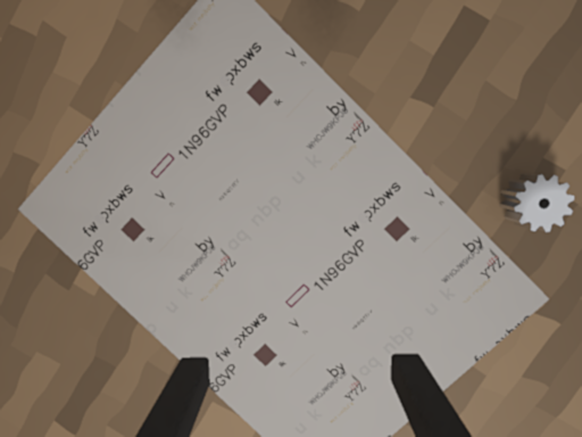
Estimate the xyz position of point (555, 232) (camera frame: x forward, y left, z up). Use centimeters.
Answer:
(28.0, -17.1, -0.9)

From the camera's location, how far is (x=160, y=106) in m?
0.282

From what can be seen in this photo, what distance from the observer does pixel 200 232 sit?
0.293m

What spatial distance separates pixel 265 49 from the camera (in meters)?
0.274

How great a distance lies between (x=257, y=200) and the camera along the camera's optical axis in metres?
0.288

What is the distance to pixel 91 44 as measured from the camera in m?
0.280

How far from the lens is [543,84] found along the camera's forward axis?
0.268m

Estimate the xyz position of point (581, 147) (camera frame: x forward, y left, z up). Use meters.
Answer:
(0.271, -0.182, 0.045)

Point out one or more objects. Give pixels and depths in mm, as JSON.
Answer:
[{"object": "gear", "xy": [537, 201], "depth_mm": 256}]

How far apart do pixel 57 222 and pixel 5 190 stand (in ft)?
0.137

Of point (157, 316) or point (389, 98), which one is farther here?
point (157, 316)

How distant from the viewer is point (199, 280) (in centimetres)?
29.8

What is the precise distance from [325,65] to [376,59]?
3.2 centimetres

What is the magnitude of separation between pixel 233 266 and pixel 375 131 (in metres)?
0.130

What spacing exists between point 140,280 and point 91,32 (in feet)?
0.544

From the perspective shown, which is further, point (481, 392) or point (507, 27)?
point (481, 392)

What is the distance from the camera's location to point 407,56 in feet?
0.885
